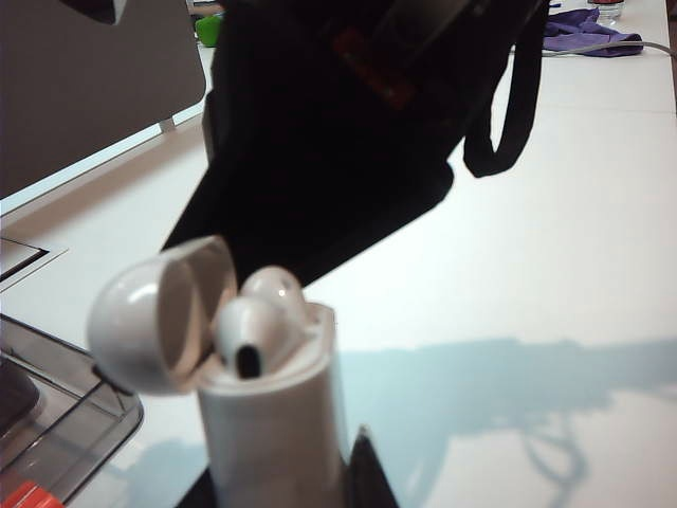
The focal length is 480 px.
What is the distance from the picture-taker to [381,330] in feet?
1.159

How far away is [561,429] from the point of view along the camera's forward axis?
10.75 inches

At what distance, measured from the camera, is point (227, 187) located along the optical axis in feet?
0.364

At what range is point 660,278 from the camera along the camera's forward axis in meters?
0.368

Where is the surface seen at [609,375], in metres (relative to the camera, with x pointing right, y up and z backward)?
(0.163, -0.075, -0.300)

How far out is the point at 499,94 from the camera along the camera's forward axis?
0.761 metres

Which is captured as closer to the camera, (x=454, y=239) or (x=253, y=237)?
(x=253, y=237)

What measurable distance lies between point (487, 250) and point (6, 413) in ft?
1.222

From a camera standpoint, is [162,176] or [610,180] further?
[162,176]

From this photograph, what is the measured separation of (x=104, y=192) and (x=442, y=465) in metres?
0.533

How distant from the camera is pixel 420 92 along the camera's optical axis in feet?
0.335

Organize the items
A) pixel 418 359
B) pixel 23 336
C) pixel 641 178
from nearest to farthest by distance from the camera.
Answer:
pixel 23 336
pixel 418 359
pixel 641 178

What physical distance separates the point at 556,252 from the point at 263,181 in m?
0.358

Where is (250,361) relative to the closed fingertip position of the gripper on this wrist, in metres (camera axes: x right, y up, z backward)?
(-0.005, 0.023, 0.026)

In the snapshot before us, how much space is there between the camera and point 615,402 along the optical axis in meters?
0.284

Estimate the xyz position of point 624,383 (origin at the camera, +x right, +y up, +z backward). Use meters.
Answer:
(0.169, -0.078, -0.294)

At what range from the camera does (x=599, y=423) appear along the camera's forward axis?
0.898 feet

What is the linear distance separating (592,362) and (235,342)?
0.301 metres

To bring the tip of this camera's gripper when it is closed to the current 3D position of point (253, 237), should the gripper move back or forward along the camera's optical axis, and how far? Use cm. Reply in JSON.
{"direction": "forward", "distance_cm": 1.8}

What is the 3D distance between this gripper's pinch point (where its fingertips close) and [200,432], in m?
0.229

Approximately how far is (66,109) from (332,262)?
2.045 ft

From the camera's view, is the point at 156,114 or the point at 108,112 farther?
the point at 156,114

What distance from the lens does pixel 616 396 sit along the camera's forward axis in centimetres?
28.7

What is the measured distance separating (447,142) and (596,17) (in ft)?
3.761

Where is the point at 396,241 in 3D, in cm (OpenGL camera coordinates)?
(4.5, 1.2, -44.8)

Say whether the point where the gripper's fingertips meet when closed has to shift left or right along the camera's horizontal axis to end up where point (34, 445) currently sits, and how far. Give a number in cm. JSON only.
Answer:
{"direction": "left", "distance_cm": 11.3}

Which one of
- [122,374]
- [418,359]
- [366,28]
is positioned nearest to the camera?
[122,374]
